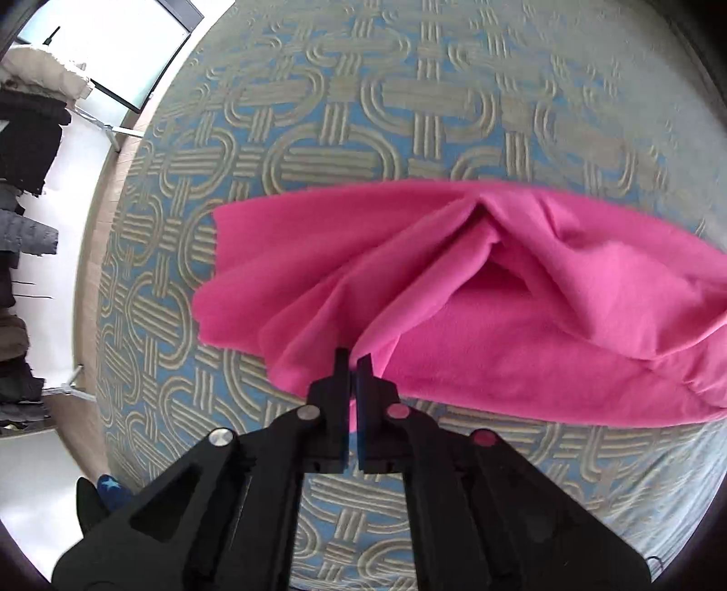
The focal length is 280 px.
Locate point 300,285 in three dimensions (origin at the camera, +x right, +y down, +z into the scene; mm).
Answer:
(-28, -2, 145)

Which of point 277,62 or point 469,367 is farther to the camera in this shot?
point 277,62

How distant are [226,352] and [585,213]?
24.2 centimetres

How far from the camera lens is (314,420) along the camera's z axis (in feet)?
0.235

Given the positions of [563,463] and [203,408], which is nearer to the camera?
[563,463]

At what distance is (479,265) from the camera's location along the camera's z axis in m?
0.107

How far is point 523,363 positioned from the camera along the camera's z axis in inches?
4.52

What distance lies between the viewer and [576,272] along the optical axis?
92mm

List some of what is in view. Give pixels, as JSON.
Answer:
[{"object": "window", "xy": [113, 49]}]

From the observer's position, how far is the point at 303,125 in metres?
0.188

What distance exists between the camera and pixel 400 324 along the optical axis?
110 millimetres

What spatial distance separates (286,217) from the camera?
153mm

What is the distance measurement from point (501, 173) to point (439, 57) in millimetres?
125

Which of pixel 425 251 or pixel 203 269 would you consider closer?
pixel 425 251

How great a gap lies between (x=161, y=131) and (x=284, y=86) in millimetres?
164

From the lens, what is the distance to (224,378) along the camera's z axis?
18.4cm

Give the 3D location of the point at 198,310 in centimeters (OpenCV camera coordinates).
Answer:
(-9.9, 1.3, 15.9)

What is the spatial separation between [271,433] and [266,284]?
9.6cm
